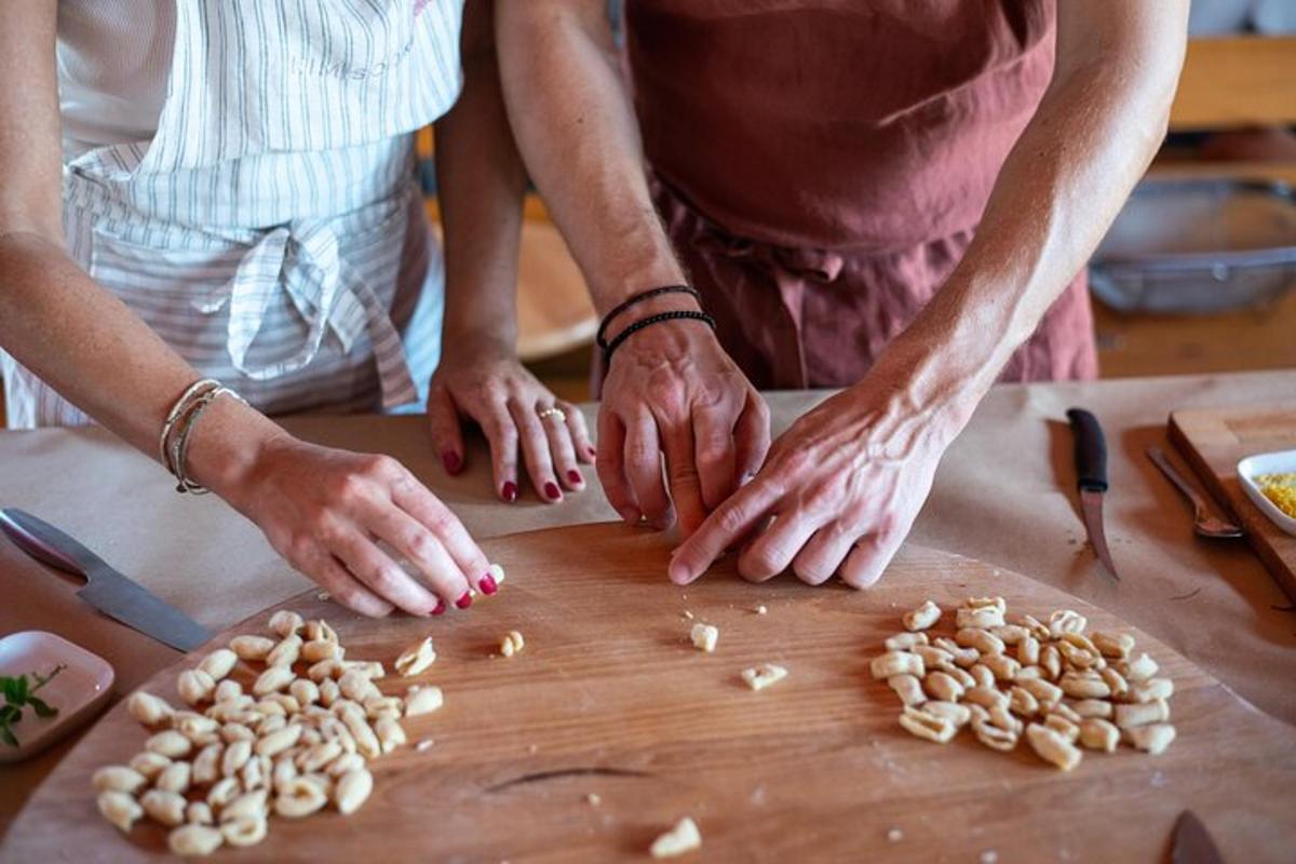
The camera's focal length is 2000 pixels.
**From this photo, how wide is the kitchen knife seen at [1091, 480], in m?**
0.02 m

**What would a ruler say the pile of pasta seen at [1024, 683] is, lengthwise, in m?**
0.17 m

**Please tell me the depth of the kitchen knife seen at [1091, 480] as seen from the camera. [m]**
1.34 m

**distance from camera to the pile of pasta seen at [1024, 683], in m?**
1.14 m

**How long is the black beaded bracelet seen at [650, 323], as best you can tell, in m?**
0.07 m

